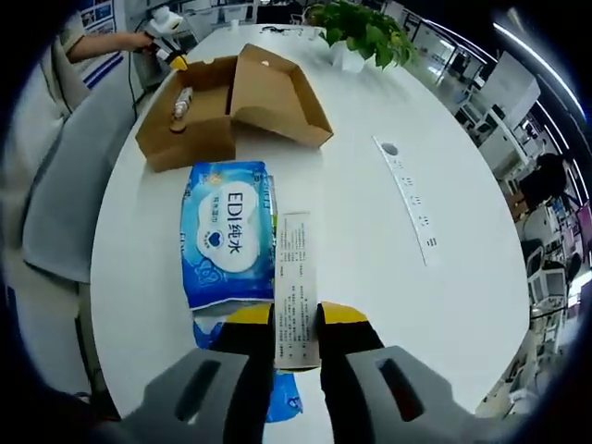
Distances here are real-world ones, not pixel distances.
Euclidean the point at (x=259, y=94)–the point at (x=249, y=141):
91mm
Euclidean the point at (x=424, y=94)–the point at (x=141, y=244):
1085mm
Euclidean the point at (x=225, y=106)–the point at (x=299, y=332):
436mm
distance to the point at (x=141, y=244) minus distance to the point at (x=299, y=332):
123mm
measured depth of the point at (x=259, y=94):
293mm
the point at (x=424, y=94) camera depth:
612mm
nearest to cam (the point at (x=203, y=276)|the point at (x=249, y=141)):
the point at (x=203, y=276)
